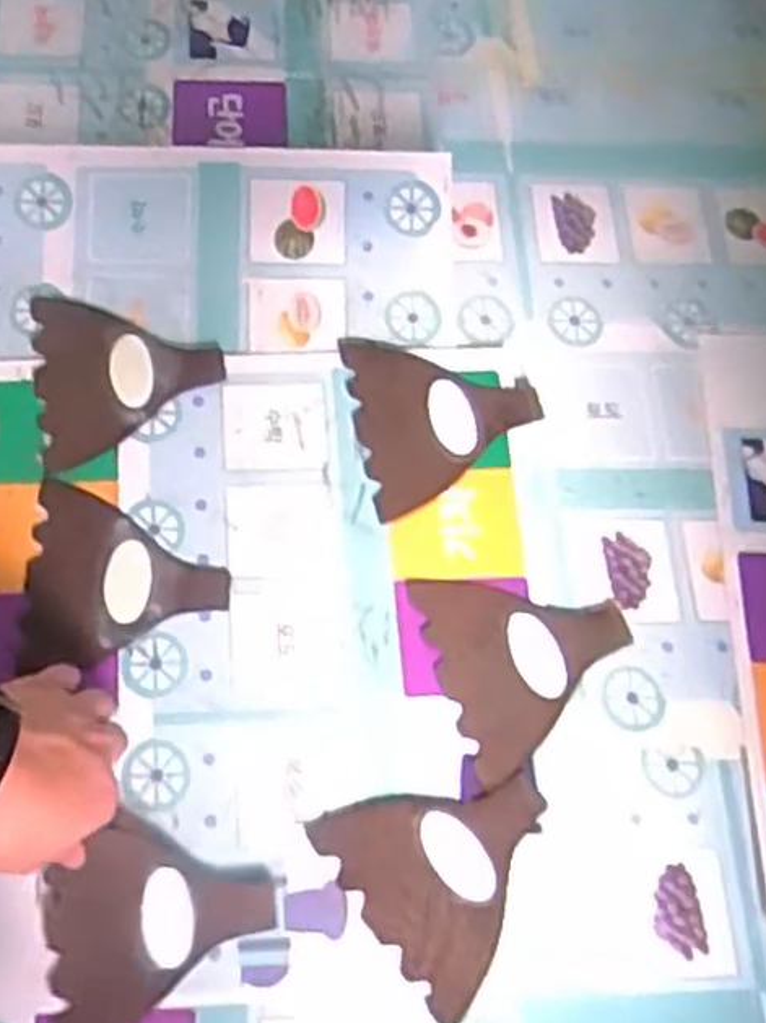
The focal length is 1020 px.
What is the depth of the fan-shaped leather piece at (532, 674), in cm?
60.3
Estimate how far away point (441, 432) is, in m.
0.652
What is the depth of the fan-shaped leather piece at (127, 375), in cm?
65.8
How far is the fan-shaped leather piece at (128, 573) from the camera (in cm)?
62.5
